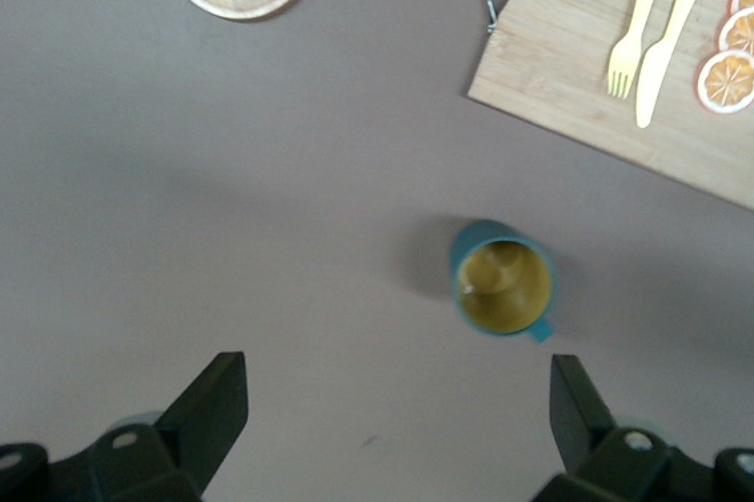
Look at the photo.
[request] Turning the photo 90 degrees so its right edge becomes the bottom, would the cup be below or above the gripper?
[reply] Below.
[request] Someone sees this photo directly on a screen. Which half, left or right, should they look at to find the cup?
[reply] Right.
